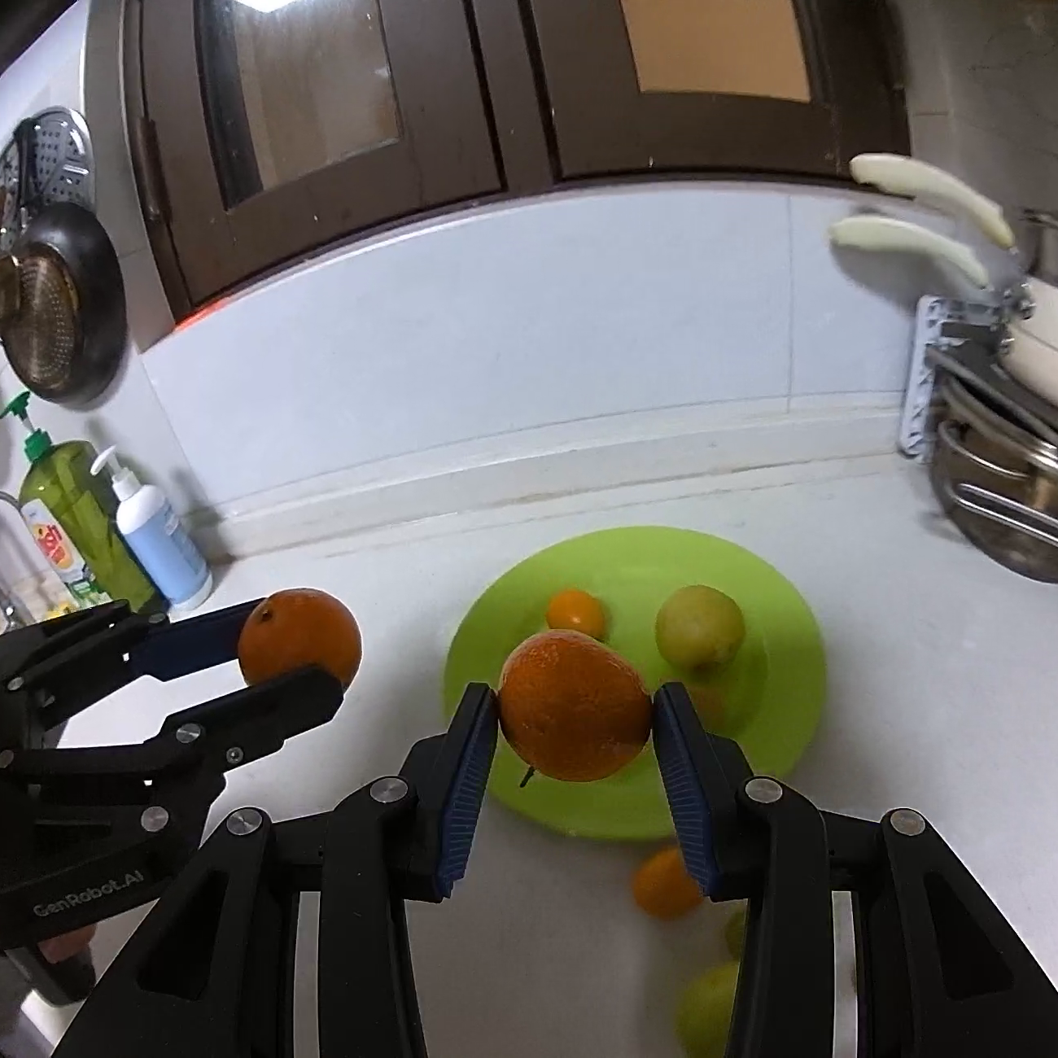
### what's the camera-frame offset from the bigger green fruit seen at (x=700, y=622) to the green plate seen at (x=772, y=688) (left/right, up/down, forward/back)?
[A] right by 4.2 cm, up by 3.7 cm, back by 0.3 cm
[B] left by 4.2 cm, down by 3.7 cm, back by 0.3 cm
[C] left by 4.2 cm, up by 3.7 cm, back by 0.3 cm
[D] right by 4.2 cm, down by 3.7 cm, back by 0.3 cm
D

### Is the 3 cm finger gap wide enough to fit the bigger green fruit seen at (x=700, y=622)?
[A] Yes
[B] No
B

